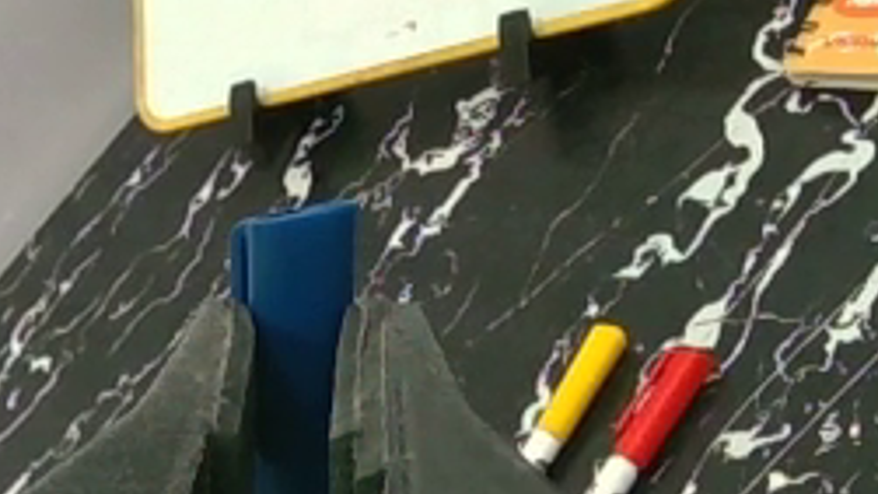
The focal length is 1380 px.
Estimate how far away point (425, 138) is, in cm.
60.1
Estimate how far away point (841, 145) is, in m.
0.463
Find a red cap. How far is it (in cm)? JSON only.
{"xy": [676, 376], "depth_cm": 42.3}
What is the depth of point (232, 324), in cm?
13.1
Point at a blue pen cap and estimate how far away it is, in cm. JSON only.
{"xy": [288, 261], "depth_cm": 14.3}
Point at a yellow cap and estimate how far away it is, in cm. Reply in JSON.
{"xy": [606, 341], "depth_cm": 44.9}
